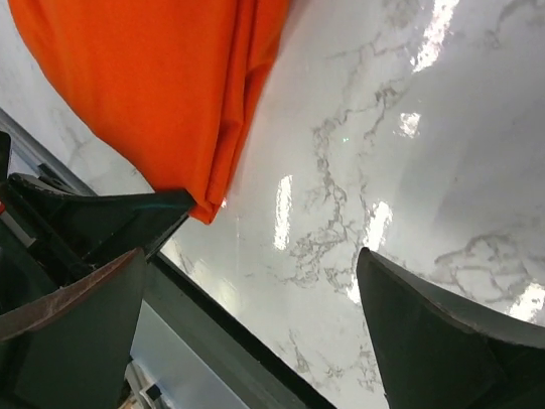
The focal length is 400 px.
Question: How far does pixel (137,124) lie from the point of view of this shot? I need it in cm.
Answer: 24 centimetres, roughly.

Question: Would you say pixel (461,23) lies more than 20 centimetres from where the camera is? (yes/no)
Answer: no

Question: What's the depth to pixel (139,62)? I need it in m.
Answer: Maybe 0.21 metres.

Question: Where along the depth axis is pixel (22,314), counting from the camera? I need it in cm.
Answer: I'd say 9 centimetres.

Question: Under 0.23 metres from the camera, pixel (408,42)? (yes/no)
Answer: yes

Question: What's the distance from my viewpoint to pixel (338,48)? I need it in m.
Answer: It's about 0.15 metres away.

